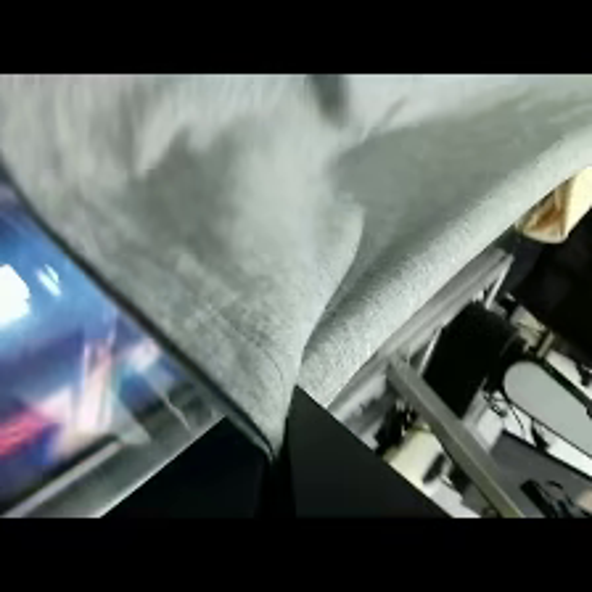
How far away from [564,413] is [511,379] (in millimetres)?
69

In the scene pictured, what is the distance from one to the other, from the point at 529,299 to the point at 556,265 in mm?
125

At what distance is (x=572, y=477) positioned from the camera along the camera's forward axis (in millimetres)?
1603

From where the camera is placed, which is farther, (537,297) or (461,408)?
(537,297)

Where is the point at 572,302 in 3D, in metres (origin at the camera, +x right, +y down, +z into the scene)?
(0.793, -0.009, 1.699)

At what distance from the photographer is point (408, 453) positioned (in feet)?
2.88

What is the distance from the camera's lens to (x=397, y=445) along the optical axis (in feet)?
2.84

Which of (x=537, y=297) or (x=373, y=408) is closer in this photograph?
(x=373, y=408)

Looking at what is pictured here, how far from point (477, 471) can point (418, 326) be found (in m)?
0.19

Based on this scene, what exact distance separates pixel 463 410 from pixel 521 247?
36.2 centimetres

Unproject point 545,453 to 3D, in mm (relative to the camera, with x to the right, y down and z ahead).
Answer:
(692, 379, 1629)

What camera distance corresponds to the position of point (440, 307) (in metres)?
0.76

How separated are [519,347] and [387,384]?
0.19 meters

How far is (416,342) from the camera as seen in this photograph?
0.72 meters

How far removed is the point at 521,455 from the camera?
1.66 metres

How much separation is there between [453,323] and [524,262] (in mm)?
427

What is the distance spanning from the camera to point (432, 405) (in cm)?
64.7

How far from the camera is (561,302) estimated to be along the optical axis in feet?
5.63

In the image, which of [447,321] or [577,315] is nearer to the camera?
[447,321]

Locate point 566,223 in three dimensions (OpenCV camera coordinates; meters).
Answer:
(0.432, -0.123, 0.943)

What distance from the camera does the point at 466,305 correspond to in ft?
2.63
